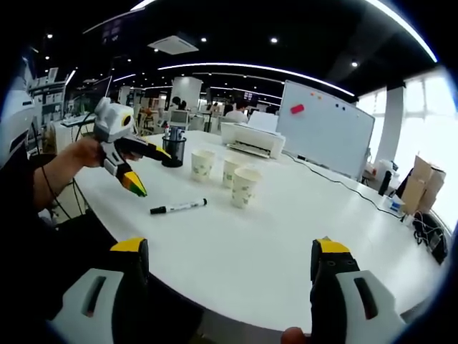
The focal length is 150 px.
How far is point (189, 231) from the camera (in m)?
0.259
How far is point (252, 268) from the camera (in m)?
0.207
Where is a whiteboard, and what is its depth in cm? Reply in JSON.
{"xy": [330, 132], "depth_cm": 101.7}
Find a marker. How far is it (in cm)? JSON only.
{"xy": [164, 209], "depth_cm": 28.4}
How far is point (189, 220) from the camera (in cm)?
28.8
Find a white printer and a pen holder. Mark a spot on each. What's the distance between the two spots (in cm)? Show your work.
White printer: at (247, 139), depth ≈ 95.9 cm
Pen holder: at (174, 147), depth ≈ 48.4 cm
Gap in the image plane ≈ 33.1 cm
Depth gap = 95.9 − 48.4 = 47.5 cm
Distance = √(gap in the image plane² + depth gap²) = √(33.1² + 47.5²) = 57.9 cm
